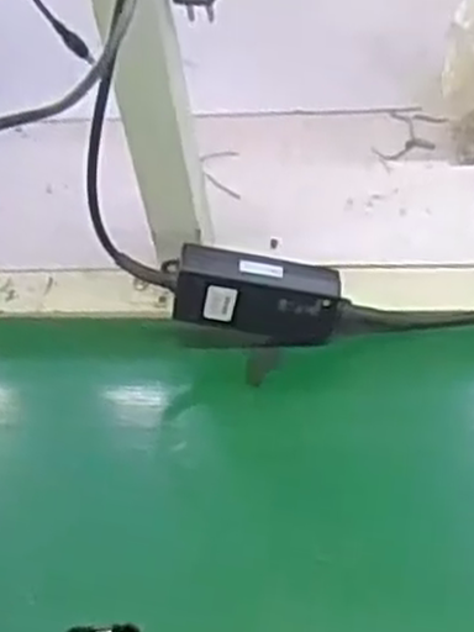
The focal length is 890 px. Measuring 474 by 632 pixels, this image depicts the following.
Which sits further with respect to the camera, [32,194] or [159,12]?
[32,194]

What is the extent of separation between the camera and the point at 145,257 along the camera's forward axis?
2.152 ft

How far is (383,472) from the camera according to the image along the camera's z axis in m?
0.70

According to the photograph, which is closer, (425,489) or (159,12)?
(159,12)

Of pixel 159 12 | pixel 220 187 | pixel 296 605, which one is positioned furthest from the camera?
pixel 220 187

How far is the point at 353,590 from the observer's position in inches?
27.07

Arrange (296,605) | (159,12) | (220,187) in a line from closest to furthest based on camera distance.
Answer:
(159,12)
(296,605)
(220,187)

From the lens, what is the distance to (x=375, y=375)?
0.71 metres

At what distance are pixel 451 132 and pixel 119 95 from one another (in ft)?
1.17

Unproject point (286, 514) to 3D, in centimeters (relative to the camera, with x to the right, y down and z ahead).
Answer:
(4.0, 15.8, 69.9)

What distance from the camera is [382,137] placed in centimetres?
84.6

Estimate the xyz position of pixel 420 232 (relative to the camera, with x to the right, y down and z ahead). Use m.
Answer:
(0.153, -0.066, 0.755)

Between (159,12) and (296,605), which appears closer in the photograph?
(159,12)

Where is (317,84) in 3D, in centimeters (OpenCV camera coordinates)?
(9.3, -25.2, 105.9)

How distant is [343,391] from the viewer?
0.71 m

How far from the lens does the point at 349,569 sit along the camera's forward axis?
2.269ft

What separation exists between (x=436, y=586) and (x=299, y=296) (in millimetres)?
257

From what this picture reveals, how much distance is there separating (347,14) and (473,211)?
370mm

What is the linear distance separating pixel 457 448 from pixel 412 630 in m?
0.15

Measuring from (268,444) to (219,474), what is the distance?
46 mm

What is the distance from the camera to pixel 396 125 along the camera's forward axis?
0.86 meters

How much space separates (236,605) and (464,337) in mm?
275

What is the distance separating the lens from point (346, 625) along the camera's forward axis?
2.226 ft
